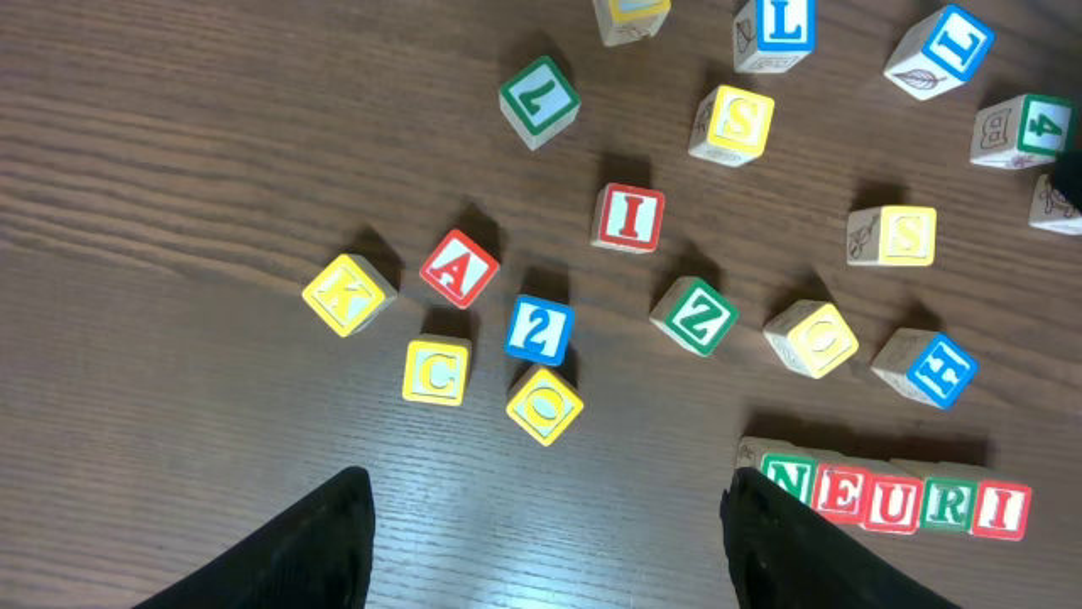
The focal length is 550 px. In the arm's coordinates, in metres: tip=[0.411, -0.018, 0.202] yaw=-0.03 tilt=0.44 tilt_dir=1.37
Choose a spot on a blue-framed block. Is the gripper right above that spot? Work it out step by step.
Blue-framed block: pixel (528, 354)
Spot straight below the gripper: (513, 357)
Gap right in the image ≈ 0.006 m
Gap up in the image ≈ 0.005 m
Image right, in the arm's axes = (cos(yaw), sin(yaw)) = (cos(-0.03), sin(-0.03)) = (1.000, -0.030)
Image up, in the arm's axes = (-sin(yaw), cos(yaw)) = (0.030, 1.000)
Move = gap right · image right + gap up · image up = 0.006 · (1.000, -0.030) + 0.005 · (0.030, 1.000) = (0.006, 0.005) m
Target = tip + move = (0.411, -0.018) + (0.006, 0.005) = (0.417, -0.013) m
Length of the move = √(0.006² + 0.005²) = 0.008 m
Lined up (within 0.02 m)? 0.008 < 0.02, so yes
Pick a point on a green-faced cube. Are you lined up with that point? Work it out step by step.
Green-faced cube: pixel (538, 98)
Spot straight below the gripper: (513, 357)
Gap right in the image ≈ 0.010 m
Gap up in the image ≈ 0.130 m
Image right, in the arm's axes = (cos(yaw), sin(yaw)) = (cos(-0.03), sin(-0.03)) = (1.000, -0.030)
Image up, in the arm's axes = (-sin(yaw), cos(yaw)) = (0.030, 1.000)
Move = gap right · image right + gap up · image up = 0.010 · (1.000, -0.030) + 0.130 · (0.030, 1.000) = (0.014, 0.130) m
Target = tip + move = (0.411, -0.018) + (0.014, 0.130) = (0.425, 0.112) m
Length of the move = √(0.014² + 0.130²) = 0.131 m
Lined up (within 0.02 m)? 0.131 ≥ 0.02, so no
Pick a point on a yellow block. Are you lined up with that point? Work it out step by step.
Yellow block: pixel (546, 403)
Spot straight below the gripper: (513, 357)
Gap right in the image ≈ 0.016 m
Gap up in the image ≈ -0.020 m
Image right, in the arm's axes = (cos(yaw), sin(yaw)) = (cos(-0.03), sin(-0.03)) = (1.000, -0.030)
Image up, in the arm's axes = (-sin(yaw), cos(yaw)) = (0.030, 1.000)
Move = gap right · image right + gap up · image up = 0.016 · (1.000, -0.030) + (-0.020) · (0.030, 1.000) = (0.015, -0.020) m
Target = tip + move = (0.411, -0.018) + (0.015, -0.020) = (0.426, -0.038) m
Length of the move = √(0.015² + (-0.020)²) = 0.025 m
Lined up (within 0.02 m)? 0.025 ≥ 0.02, so no
